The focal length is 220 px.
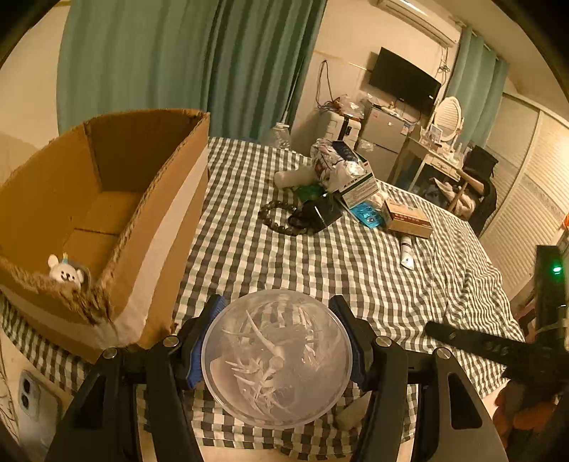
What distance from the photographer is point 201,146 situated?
215mm

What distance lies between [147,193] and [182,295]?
14.6 cm

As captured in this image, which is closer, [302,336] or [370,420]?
[370,420]

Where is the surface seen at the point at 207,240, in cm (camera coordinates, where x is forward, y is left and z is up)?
(28.7, 9.3, 0.4)

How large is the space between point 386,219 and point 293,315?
1.237ft

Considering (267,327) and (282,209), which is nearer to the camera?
(267,327)

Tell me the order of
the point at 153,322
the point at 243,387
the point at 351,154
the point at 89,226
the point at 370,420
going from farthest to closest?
1. the point at 351,154
2. the point at 89,226
3. the point at 153,322
4. the point at 243,387
5. the point at 370,420

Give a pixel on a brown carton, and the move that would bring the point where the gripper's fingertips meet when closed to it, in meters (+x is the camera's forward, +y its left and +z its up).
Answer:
(409, 219), offset (0.239, -0.261, 0.082)

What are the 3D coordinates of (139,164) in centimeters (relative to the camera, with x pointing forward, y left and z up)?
(27.5, 21.0, 12.2)

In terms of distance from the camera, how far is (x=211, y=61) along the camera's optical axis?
1366mm

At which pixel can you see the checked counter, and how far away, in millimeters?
(320, 263), 298 millimeters

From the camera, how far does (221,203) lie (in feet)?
1.13

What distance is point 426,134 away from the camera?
1521 millimetres

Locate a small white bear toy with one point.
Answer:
[66,273]

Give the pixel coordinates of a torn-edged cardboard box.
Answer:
(107,199)

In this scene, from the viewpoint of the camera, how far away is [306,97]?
5.339 ft

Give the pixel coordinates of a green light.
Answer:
[556,269]

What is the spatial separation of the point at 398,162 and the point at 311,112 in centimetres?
92.8

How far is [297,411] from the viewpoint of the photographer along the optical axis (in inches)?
2.77

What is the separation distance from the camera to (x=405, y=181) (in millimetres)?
1752

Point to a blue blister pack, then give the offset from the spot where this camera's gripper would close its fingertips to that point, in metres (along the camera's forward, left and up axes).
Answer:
(366, 213), offset (0.275, -0.180, 0.093)

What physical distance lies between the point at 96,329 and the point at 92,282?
0.17 metres

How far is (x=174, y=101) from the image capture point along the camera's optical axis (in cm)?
125.6
